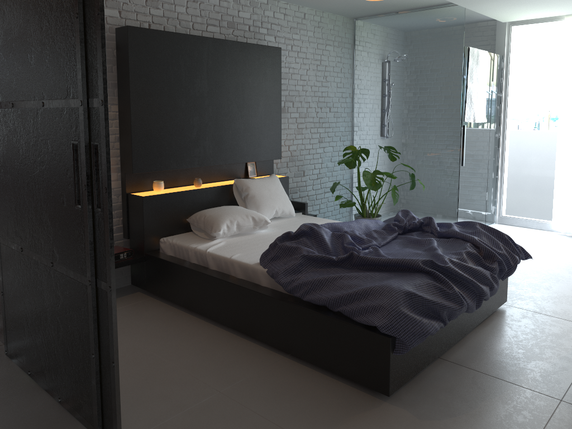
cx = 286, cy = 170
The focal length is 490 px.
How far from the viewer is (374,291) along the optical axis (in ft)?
8.28

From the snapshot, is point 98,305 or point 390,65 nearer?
point 98,305

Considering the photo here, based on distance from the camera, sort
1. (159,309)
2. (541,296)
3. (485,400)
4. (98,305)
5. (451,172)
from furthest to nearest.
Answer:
1. (451,172)
2. (541,296)
3. (159,309)
4. (485,400)
5. (98,305)

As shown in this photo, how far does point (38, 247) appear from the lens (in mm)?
2386

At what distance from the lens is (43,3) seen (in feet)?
6.96

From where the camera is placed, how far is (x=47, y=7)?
2096mm

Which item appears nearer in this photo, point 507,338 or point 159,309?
point 507,338

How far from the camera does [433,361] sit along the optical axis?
9.17ft

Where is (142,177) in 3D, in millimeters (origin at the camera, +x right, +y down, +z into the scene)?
(-1154, 55, 3973)

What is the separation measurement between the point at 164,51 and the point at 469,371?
10.1ft

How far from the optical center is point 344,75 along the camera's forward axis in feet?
19.8

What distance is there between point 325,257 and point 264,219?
1145 mm

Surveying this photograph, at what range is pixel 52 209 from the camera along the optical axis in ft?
7.36

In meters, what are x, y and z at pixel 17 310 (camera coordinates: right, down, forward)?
(-1.46, 0.76, 2.67)

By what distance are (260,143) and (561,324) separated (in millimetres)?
2860

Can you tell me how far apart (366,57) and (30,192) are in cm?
448

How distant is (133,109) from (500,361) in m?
2.99

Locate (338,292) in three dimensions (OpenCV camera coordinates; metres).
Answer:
(0.28, 0.65, 2.64)

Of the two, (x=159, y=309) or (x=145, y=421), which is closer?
(x=145, y=421)

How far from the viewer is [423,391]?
2.50 meters

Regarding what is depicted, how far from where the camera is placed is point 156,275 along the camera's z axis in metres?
3.70

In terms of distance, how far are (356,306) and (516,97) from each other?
4.62 m

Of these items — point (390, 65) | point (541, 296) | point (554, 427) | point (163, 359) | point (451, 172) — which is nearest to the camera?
point (554, 427)
